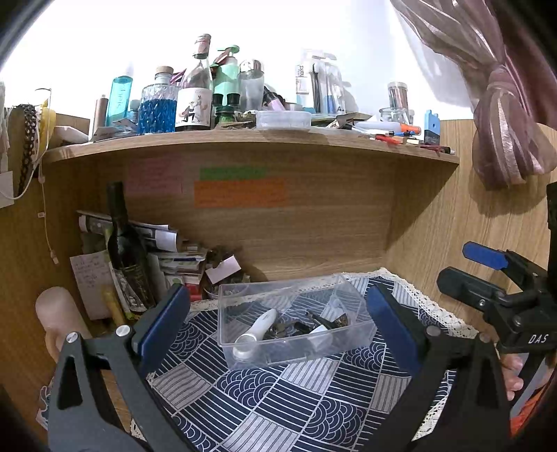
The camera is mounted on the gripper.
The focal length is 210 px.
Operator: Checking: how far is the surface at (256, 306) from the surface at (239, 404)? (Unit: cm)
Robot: 23.2
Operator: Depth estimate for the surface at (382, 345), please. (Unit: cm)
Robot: 31.6
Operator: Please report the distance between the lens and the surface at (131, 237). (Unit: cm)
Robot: 28.3
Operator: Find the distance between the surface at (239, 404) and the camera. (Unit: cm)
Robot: 21.4
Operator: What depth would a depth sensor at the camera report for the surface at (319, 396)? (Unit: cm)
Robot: 22.9
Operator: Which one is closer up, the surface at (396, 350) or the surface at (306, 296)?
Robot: surface at (396, 350)
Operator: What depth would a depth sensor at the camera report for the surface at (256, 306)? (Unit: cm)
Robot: 43.5
